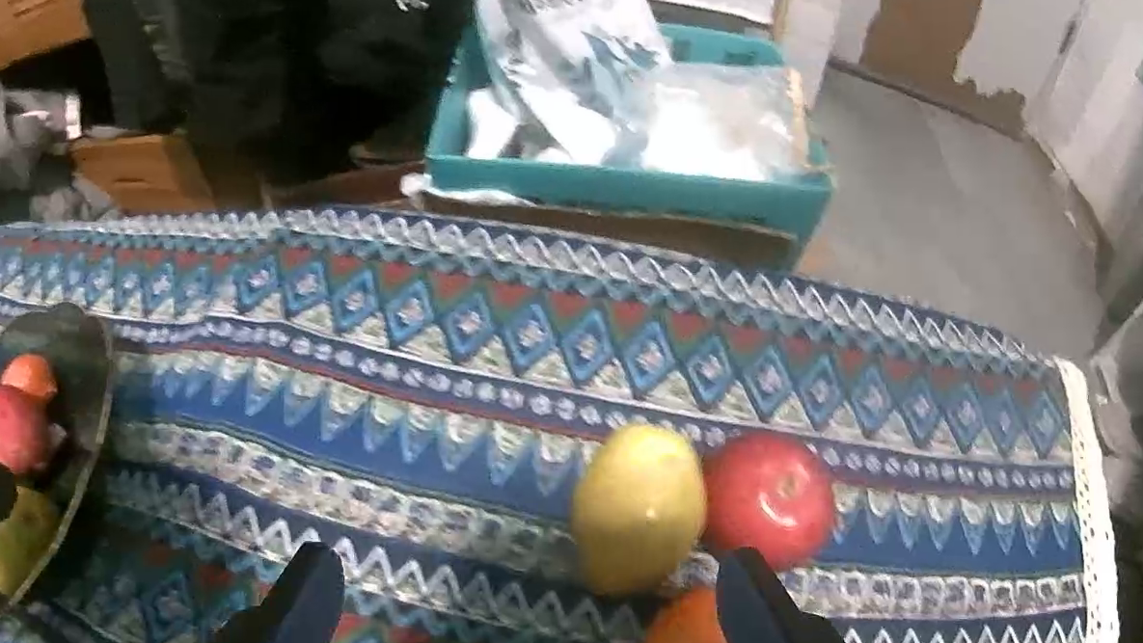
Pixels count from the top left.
The yellow fruit seen at column 637, row 511 is approximately 0.059 meters in width.
From the lens, the red apple seen at column 771, row 490 is about 0.251 meters away.
